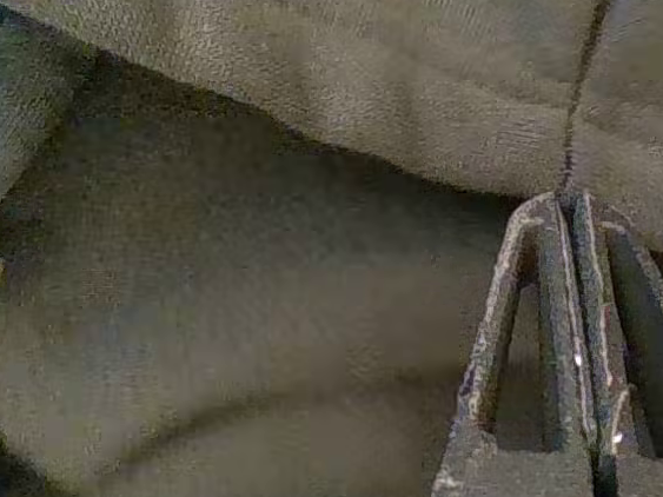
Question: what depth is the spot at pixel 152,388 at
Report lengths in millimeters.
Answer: Maybe 141mm.

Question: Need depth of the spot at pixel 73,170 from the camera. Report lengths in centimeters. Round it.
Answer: 16cm or so.

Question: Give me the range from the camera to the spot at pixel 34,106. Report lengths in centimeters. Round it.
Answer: Looks like 15cm.

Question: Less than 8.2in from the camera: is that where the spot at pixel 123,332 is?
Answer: yes

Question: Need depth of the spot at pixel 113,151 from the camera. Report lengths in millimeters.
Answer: Approximately 155mm.

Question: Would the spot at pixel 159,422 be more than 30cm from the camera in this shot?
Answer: no

